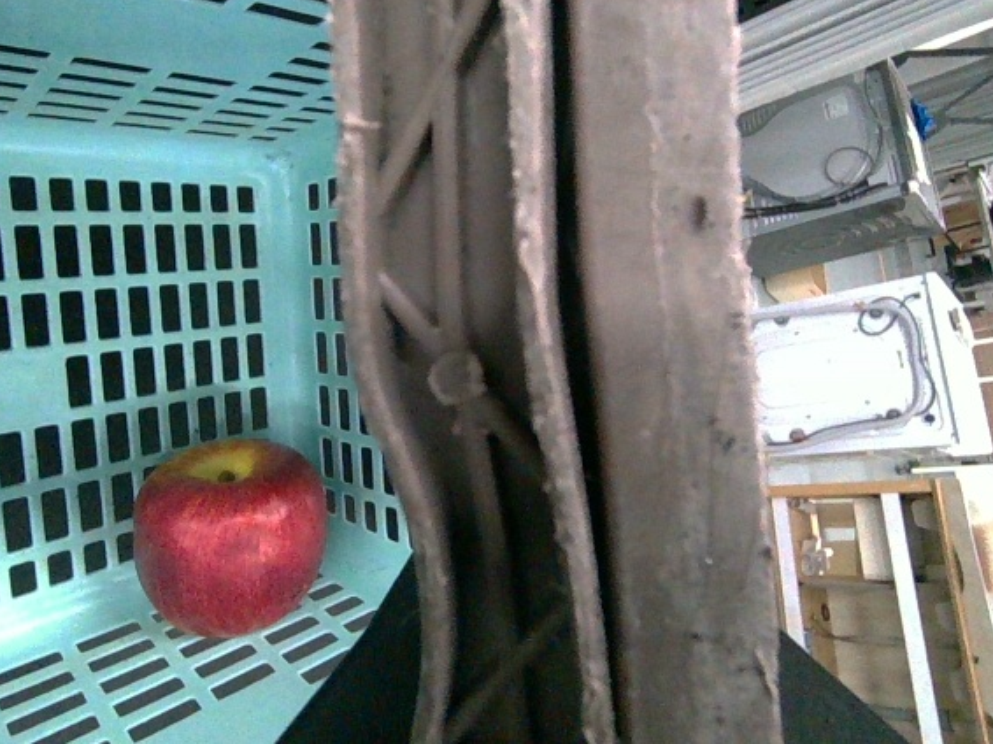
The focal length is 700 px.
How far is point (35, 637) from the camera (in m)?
0.288
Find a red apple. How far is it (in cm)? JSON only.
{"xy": [230, 532], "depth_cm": 26.8}
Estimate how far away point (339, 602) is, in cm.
31.4
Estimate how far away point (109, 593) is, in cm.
30.6
